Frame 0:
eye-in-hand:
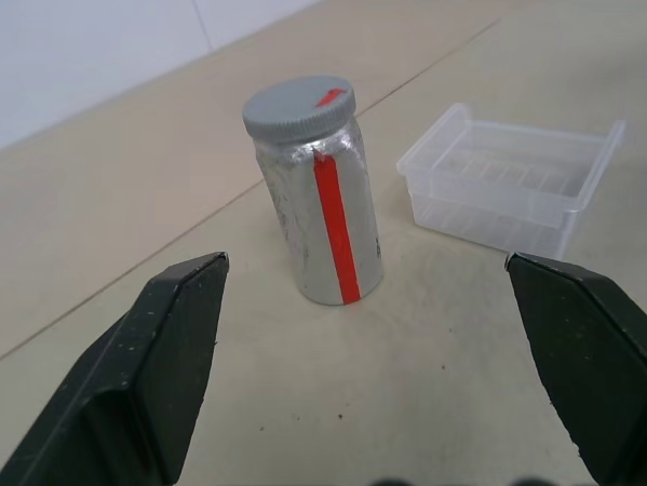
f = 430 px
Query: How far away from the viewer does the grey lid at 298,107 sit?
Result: 18.8 centimeters
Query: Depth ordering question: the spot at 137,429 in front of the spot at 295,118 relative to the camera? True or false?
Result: true
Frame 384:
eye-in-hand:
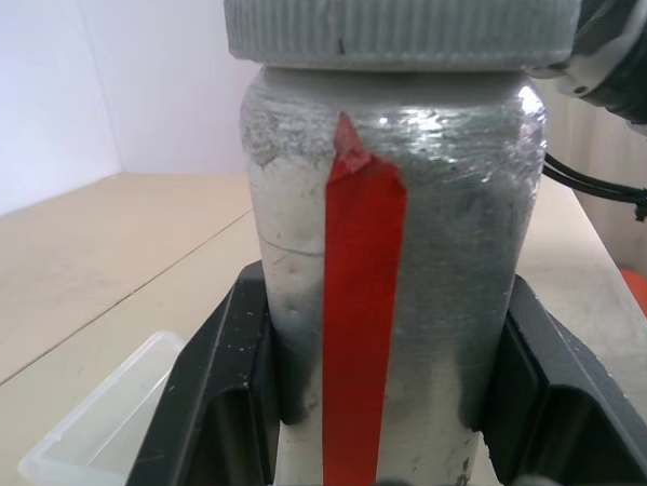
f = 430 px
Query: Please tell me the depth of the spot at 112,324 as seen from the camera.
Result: 33.8 centimeters
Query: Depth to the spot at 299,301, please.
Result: 6.3 centimeters
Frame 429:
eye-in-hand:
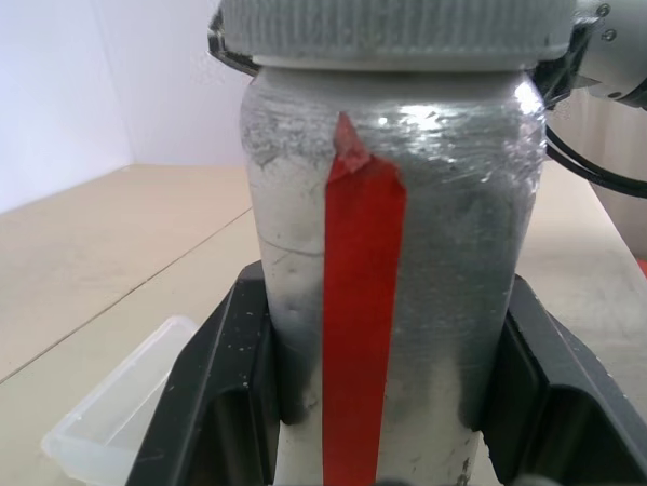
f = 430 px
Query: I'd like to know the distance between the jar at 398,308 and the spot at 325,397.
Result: 2.0 centimeters
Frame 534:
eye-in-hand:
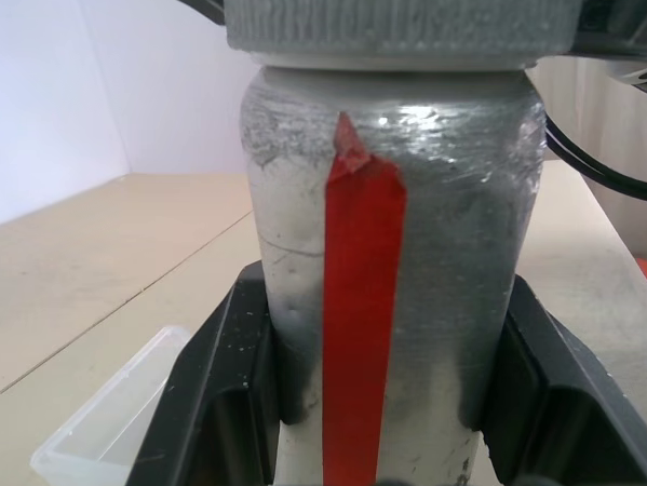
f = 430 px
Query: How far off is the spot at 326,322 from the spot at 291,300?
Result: 0.6 centimeters
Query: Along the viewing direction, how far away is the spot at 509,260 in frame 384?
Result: 6.2 centimeters
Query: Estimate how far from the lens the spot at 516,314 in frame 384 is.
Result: 7.0 centimeters
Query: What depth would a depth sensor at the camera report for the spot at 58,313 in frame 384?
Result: 36.0 centimeters
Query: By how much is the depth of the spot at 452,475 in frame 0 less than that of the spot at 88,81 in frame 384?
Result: 57.2 centimeters
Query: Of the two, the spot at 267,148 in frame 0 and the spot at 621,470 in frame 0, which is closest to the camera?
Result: the spot at 621,470 in frame 0
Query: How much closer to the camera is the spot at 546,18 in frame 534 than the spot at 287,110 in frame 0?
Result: 13.5 centimeters
